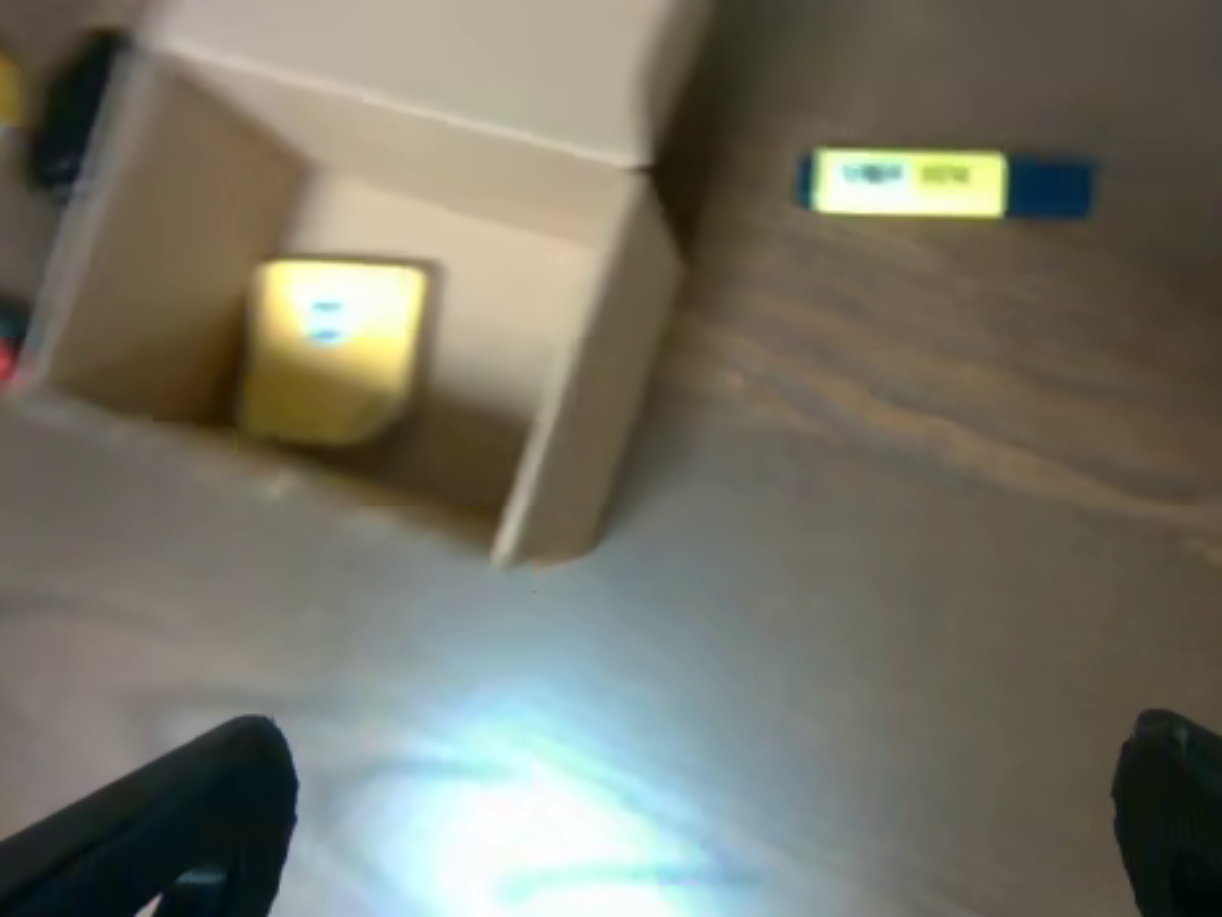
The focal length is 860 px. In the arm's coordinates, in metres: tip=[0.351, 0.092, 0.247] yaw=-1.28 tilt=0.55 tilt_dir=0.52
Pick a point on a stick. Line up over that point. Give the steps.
Stick: pixel (949, 183)
Spot straight below the gripper: (781, 619)
Gap right in the picture ~ 0.068 m
Gap up in the picture ~ 0.176 m
Picture right, in the arm's axes = (cos(yaw), sin(yaw)) = (cos(-1.28), sin(-1.28)) = (0.287, -0.958)
Picture up, in the arm's axes = (-sin(yaw), cos(yaw)) = (0.958, 0.287)
Move = gap right * picture right + gap up * picture up = 0.068 * (0.287, -0.958) + 0.176 * (0.958, 0.287) = (0.188, -0.015) m
Goal = tip + move = (0.351, 0.092) + (0.188, -0.015) = (0.539, 0.077) m
Length of the move = sqrt(0.188**2 + (-0.015)**2) = 0.189 m
Lined up already (within 0.02 m)? 0.189 >= 0.02, so no
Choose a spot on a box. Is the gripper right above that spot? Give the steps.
Box: pixel (583, 396)
Spot straight below the gripper: (781, 619)
Gap right in the picture ~ -0.065 m
Gap up in the picture ~ 0.080 m
Picture right, in the arm's axes = (cos(yaw), sin(yaw)) = (cos(-1.28), sin(-1.28)) = (0.287, -0.958)
Picture up, in the arm's axes = (-sin(yaw), cos(yaw)) = (0.958, 0.287)
Move = gap right * picture right + gap up * picture up = -0.065 * (0.287, -0.958) + 0.080 * (0.958, 0.287) = (0.058, 0.085) m
Goal = tip + move = (0.351, 0.092) + (0.058, 0.085) = (0.409, 0.177) m
Length of the move = sqrt(0.058**2 + 0.085**2) = 0.103 m
Lined up (within 0.02 m)? 0.103 >= 0.02, so no
